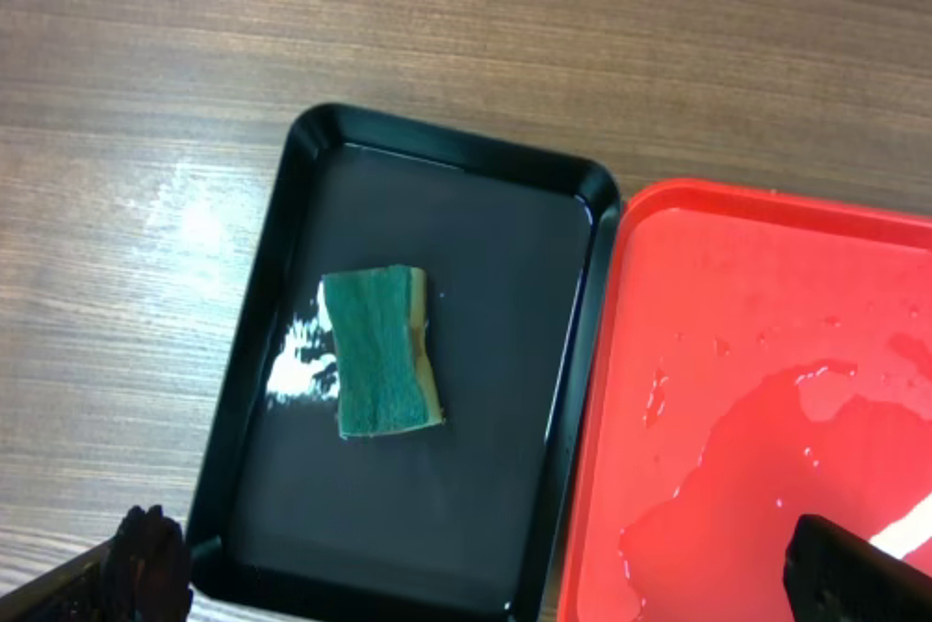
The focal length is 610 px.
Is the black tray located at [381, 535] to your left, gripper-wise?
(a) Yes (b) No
(a)
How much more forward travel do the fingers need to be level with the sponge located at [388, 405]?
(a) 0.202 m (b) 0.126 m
(a)
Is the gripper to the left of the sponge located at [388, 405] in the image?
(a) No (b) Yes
(a)
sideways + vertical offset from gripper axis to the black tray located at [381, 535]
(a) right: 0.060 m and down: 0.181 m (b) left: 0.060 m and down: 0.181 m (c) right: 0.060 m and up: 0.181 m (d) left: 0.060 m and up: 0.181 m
(b)
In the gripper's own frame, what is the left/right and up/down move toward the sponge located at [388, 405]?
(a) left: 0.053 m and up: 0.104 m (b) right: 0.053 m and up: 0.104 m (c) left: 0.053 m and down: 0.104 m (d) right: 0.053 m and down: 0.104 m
(c)
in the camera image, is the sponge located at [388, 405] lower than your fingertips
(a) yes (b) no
(b)
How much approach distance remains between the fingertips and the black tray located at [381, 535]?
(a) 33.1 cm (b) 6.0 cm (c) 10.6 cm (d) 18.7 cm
(d)
